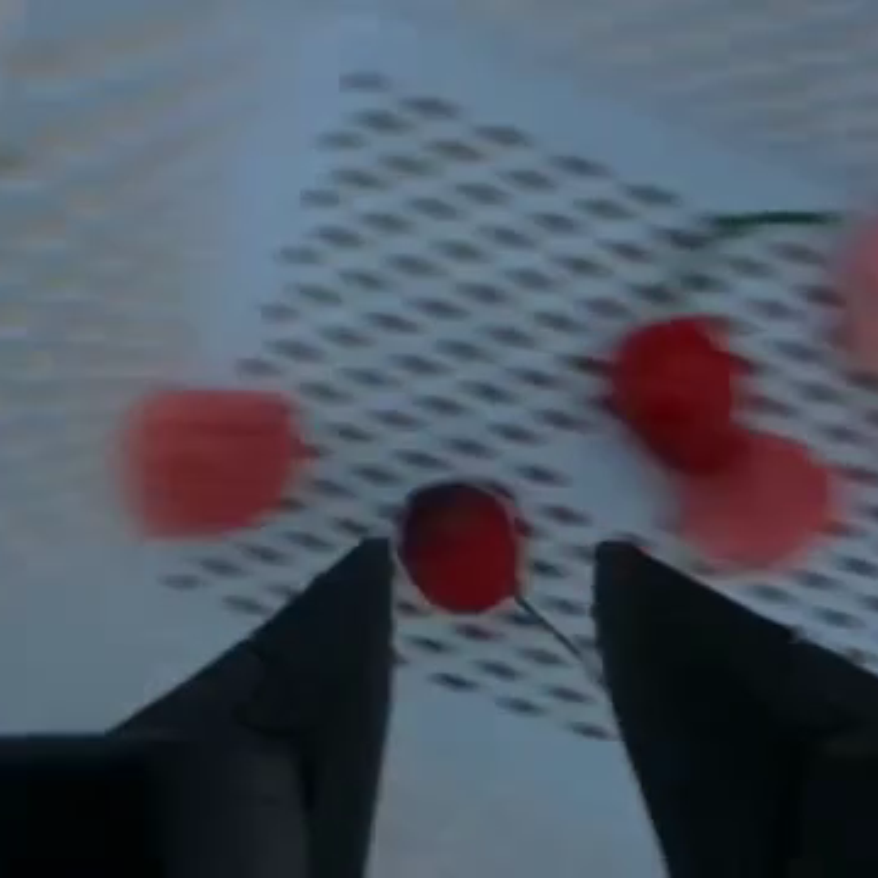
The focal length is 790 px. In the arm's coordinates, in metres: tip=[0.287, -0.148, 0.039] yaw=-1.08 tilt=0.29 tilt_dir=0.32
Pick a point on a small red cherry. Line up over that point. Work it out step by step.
Small red cherry: at (462, 542)
Going straight down, the gripper lands at: (469, 541)
Gap right in the image ≈ -0.001 m
Gap up in the image ≈ 0.000 m
Image right, in the arm's axes = (cos(yaw), sin(yaw)) = (cos(-1.08), sin(-1.08)) = (0.471, -0.882)
Image up, in the arm's axes = (-sin(yaw), cos(yaw)) = (0.882, 0.471)
Move = gap right × image right + gap up × image up = -0.001 × (0.471, -0.882) + 0.000 × (0.882, 0.471) = (0.000, 0.001) m
Target = tip + move = (0.287, -0.148) + (0.000, 0.001) = (0.287, -0.147) m
Length of the move = √(0.000² + 0.001²) = 0.001 m
Lined up before the move (within 0.02 m)? 0.001 < 0.02, so yes
